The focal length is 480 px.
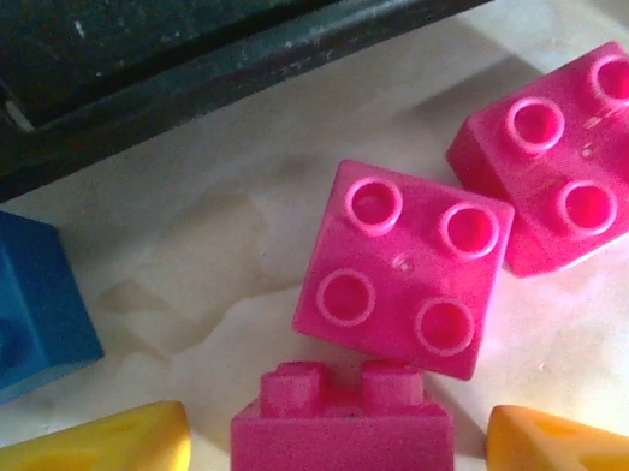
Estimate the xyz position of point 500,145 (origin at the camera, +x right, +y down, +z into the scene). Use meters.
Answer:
(0.032, -0.015, 0.081)

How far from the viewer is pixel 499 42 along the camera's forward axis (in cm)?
10.5

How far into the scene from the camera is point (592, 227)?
7.4 cm

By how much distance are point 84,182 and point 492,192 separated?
87mm

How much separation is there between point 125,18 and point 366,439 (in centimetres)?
6.9

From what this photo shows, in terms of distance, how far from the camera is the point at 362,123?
105 mm

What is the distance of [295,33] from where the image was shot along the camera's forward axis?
0.075m

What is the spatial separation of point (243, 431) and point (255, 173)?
0.057 metres

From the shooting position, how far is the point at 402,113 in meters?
0.105

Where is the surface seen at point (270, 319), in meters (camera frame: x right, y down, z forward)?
(-0.009, 0.018, 0.100)

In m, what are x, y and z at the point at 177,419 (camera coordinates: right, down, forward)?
(-0.026, 0.034, 0.088)

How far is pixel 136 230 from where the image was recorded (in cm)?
10.5

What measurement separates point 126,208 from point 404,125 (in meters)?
0.064

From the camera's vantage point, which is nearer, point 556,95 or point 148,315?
point 556,95

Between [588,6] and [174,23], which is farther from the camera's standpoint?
[588,6]

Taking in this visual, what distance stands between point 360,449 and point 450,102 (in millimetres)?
75

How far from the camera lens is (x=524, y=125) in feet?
0.262

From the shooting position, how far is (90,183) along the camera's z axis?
108 mm

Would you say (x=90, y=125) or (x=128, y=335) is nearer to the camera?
(x=90, y=125)

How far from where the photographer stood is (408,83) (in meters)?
0.106

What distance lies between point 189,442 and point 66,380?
31mm
